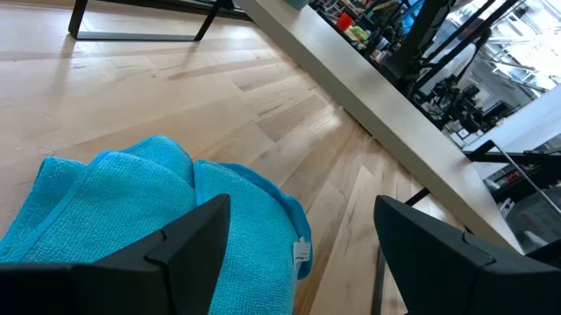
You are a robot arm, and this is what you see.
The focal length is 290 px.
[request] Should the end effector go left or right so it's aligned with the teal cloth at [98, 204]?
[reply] left
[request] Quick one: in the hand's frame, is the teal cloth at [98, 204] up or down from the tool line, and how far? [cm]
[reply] down 3.2
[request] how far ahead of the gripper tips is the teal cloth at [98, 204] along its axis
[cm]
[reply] 6.2
